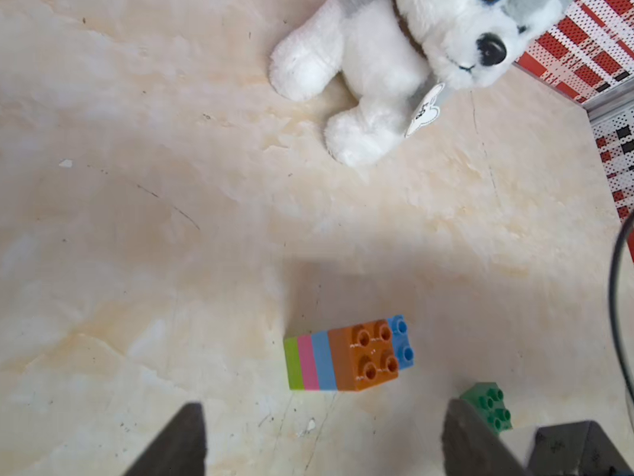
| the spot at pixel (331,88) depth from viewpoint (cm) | 37.8 |
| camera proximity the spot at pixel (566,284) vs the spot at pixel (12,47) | spot at pixel (12,47) |
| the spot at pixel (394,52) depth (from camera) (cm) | 28.1 |
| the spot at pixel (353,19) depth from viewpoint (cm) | 28.9 |
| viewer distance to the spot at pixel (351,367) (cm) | 22.3 |
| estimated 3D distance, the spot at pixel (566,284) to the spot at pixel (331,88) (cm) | 38.7 |
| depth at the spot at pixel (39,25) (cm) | 24.9 |
